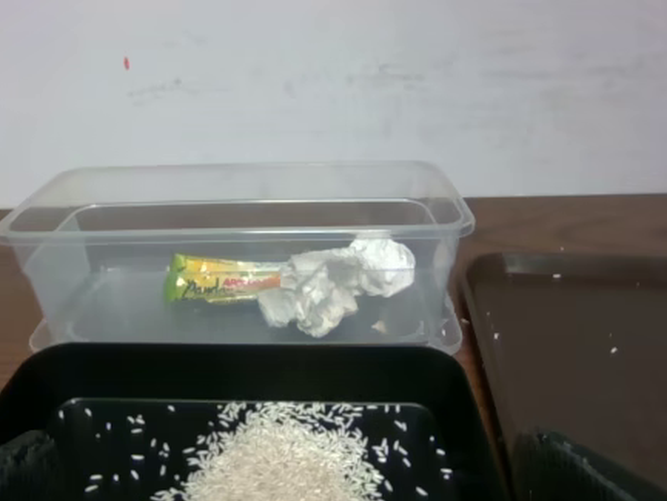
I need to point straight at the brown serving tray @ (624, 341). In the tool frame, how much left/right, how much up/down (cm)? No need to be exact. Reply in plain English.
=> You'd move 25 centimeters right and 13 centimeters down.
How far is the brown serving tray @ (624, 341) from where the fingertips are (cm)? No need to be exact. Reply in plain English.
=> The gap is 37 centimeters.
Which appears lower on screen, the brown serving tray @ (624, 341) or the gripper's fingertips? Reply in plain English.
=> The gripper's fingertips are lower in the camera image.
